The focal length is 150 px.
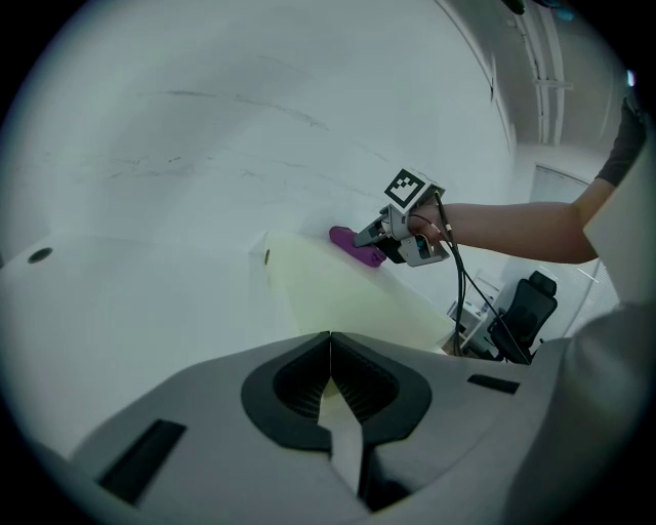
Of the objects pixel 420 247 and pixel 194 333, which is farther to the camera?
pixel 420 247

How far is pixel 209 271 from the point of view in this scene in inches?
9.82

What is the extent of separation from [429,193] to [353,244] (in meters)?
0.185

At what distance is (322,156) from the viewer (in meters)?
0.305

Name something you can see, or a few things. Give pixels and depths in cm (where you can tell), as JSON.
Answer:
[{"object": "cloth", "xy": [349, 247], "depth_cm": 34.9}, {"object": "board", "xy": [349, 298]}]

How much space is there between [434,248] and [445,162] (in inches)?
21.12

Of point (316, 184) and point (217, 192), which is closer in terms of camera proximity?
point (217, 192)

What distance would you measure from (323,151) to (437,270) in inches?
31.41

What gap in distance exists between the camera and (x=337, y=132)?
29.1 centimetres

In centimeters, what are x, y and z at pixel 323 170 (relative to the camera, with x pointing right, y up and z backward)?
(-1.2, 20.4, -32.1)

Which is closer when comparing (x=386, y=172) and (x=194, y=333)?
(x=194, y=333)

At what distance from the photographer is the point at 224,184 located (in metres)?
0.250

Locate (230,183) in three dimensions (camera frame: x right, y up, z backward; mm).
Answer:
(-192, 152, -254)

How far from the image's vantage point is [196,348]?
0.149 metres

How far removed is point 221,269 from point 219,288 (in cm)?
4.8

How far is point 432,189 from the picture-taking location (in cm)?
20.5

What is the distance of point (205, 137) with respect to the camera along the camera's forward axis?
0.194 m

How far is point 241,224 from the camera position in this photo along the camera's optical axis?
297mm
